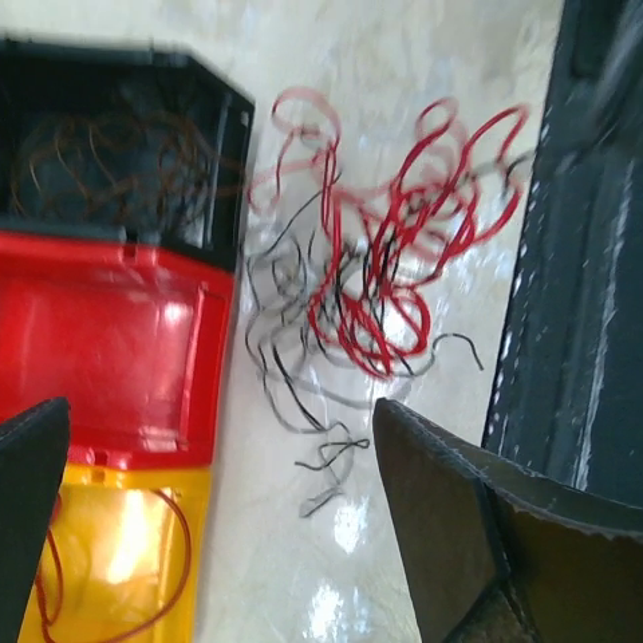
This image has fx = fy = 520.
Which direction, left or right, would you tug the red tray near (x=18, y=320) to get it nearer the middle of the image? right
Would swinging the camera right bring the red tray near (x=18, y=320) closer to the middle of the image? no
